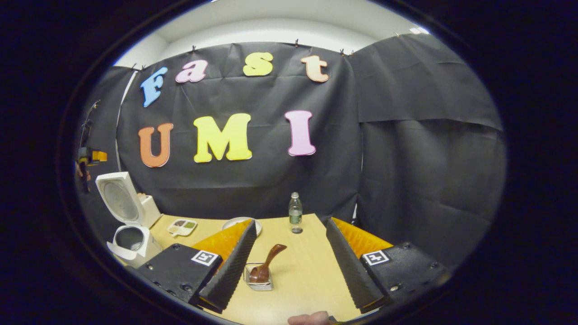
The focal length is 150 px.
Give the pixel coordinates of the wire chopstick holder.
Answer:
[258,280]

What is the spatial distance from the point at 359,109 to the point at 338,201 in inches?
30.50

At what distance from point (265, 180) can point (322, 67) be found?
103.7 cm

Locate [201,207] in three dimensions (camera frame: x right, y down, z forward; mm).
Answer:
(-545, 299, 735)

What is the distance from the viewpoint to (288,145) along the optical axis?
2.740ft

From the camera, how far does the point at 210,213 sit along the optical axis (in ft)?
2.473

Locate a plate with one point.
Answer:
(232,223)

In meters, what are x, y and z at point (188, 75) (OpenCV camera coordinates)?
(-0.679, -0.682, 0.602)

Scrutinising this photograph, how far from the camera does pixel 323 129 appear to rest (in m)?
0.884

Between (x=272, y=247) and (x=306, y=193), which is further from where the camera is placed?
(x=306, y=193)

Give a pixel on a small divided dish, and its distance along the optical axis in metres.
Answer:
(181, 226), 0.537 metres

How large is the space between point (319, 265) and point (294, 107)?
92.3 centimetres

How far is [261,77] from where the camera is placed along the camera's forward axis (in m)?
0.768

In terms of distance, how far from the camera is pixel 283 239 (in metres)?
0.546

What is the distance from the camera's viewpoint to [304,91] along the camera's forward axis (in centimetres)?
84.6

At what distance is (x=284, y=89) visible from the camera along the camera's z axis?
2.671 feet

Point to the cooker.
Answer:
(131,242)

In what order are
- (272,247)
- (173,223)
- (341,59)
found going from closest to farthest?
(272,247), (173,223), (341,59)

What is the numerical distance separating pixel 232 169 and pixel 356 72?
1.216 metres

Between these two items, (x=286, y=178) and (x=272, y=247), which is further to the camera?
(x=286, y=178)

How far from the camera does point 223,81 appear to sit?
2.305ft
